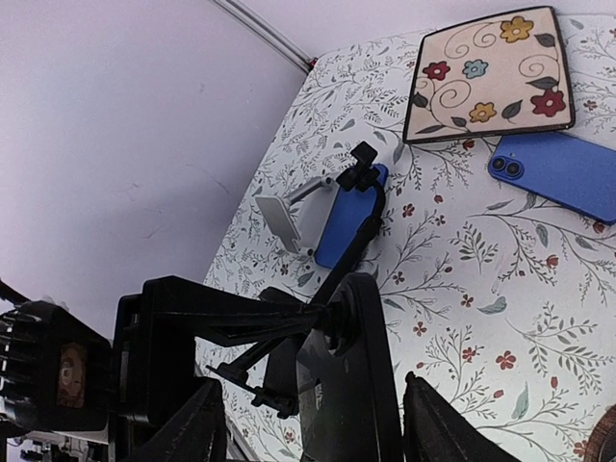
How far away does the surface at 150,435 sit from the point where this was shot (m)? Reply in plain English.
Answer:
From the lens, the surface at 150,435 is about 0.115 m away.
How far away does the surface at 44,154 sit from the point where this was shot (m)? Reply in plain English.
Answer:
From the lens, the surface at 44,154 is about 0.474 m away.
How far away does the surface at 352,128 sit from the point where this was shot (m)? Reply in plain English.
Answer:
From the lens, the surface at 352,128 is about 0.496 m away.
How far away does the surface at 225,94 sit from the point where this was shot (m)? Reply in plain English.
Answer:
From the lens, the surface at 225,94 is about 0.663 m away.
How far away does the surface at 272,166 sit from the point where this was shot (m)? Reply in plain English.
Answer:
From the lens, the surface at 272,166 is about 0.631 m away.
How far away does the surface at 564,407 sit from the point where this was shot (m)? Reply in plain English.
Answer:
From the lens, the surface at 564,407 is about 0.175 m away.
